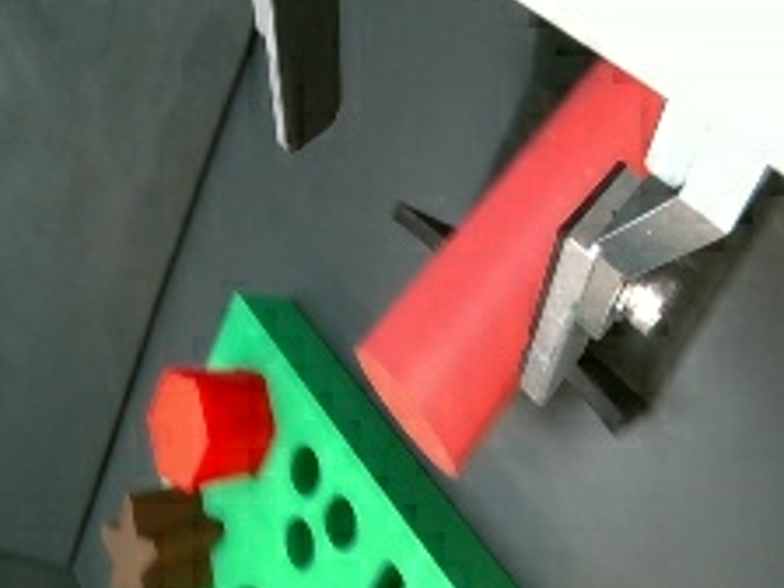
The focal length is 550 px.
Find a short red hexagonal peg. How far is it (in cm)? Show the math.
Location: (208, 428)
Edges: (152, 430), (274, 430)
Span in pixels = 274 - 152 = 122 px
Physical span ~ 6.7 cm
Distance from the camera = focal length * physical span / span in pixels = 550 * 6.7 / 122 = 30.2 cm
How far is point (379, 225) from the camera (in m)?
0.35
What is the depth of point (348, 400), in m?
0.33
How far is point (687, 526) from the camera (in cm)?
25.1
